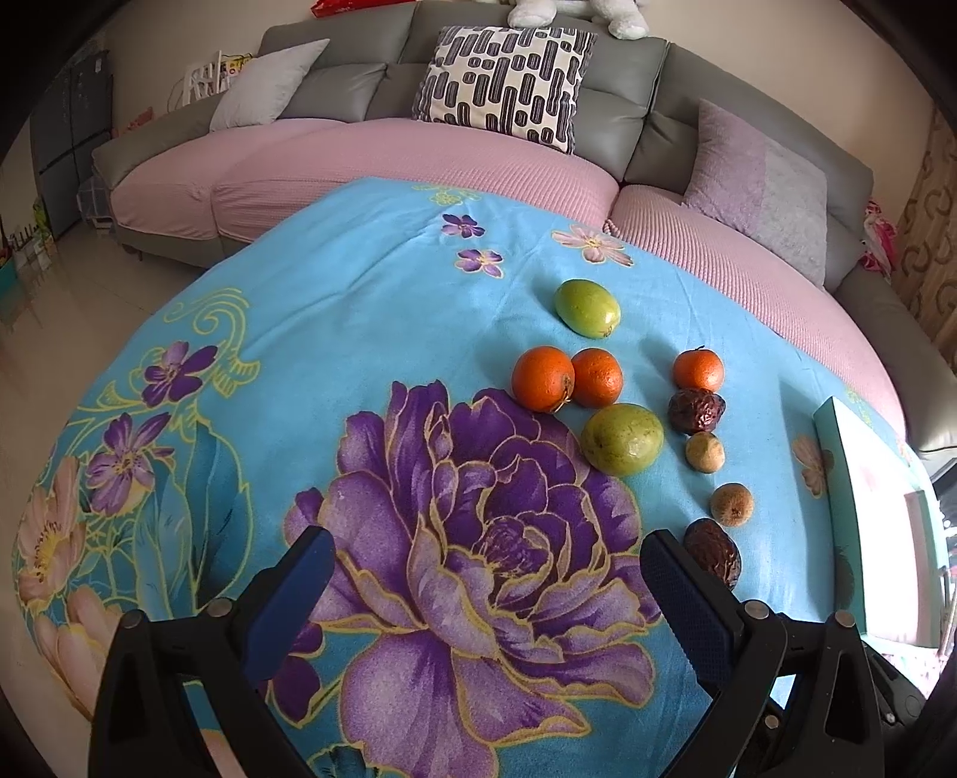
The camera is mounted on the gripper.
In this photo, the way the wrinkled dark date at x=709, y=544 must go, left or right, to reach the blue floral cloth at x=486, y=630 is left.
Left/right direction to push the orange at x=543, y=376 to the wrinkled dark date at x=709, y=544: right.
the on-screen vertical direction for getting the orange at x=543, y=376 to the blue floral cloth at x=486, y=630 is down
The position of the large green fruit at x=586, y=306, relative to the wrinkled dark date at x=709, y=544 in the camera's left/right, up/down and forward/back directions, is 4 cm left, 14 cm up and 9 cm forward.
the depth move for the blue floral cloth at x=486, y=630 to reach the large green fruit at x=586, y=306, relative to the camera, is farther
